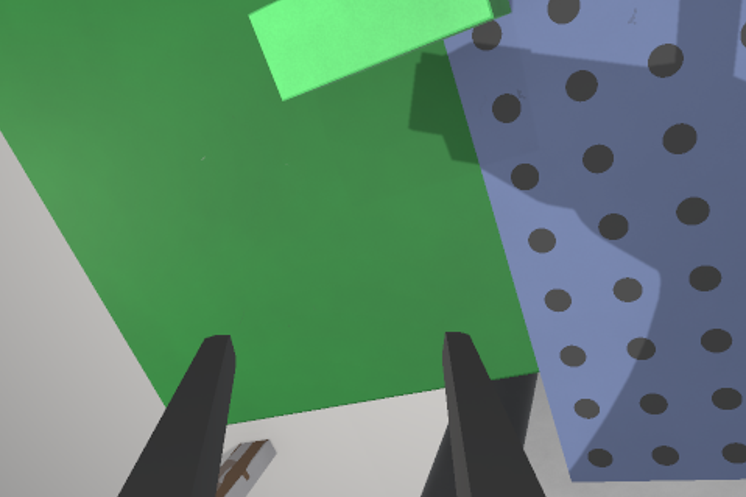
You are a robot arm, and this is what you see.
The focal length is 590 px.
Distance the end effector must still advance to come level with the block at pixel 383,5 (cm)?
11.4
Is the tool tip closer to the point at 611,203 or the point at 346,380?
point at 611,203
Left or right: where is the block at pixel 383,5 relative to the jaws?
right
